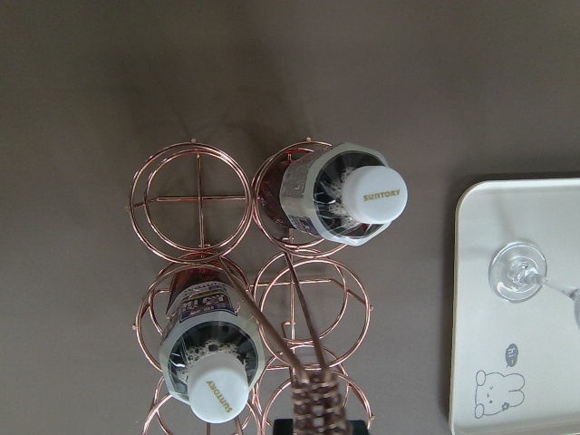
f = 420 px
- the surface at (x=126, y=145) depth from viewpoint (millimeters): 395
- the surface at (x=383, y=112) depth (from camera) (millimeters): 428
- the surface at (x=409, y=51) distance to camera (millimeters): 424
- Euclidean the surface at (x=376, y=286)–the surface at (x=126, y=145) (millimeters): 290
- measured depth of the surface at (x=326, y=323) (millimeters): 449
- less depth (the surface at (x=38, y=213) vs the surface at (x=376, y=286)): surface at (x=38, y=213)
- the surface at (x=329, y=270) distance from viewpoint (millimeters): 442
